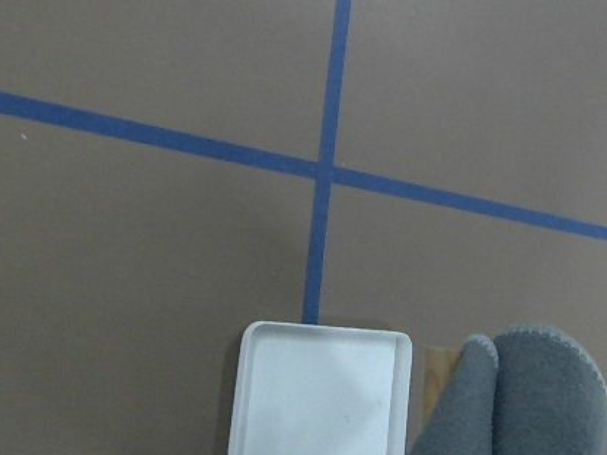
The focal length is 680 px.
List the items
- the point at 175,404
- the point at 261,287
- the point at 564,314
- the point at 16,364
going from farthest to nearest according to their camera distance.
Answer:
the point at 564,314
the point at 261,287
the point at 175,404
the point at 16,364

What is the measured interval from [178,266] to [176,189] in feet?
0.129

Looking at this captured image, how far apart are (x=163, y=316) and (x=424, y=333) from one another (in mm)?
162

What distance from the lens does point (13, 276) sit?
12.53 inches

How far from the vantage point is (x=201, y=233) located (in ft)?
1.176

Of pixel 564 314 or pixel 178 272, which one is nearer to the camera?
pixel 178 272

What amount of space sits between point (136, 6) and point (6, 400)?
0.649 feet

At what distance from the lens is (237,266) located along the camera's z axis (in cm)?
36.7

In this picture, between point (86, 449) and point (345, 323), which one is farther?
point (345, 323)

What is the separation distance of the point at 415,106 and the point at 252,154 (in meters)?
0.118

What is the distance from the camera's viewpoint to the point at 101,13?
1.114ft

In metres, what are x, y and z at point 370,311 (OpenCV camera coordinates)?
(0.040, 0.050, 0.402)

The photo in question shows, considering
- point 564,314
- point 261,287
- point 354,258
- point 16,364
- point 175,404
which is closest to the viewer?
point 16,364

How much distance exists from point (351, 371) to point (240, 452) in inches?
2.98

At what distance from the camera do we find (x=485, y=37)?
0.454 m

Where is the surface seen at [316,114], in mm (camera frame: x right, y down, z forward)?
(8, -66, 392)

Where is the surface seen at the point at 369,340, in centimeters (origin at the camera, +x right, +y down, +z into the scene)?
(3.9, 6.6, 39.9)

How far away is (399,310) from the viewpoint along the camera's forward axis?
41.1cm

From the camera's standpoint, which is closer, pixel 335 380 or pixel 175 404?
pixel 175 404

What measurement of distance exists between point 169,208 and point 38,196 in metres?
0.061

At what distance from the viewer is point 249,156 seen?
372 mm

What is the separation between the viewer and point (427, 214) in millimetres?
425

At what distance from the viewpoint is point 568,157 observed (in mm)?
486
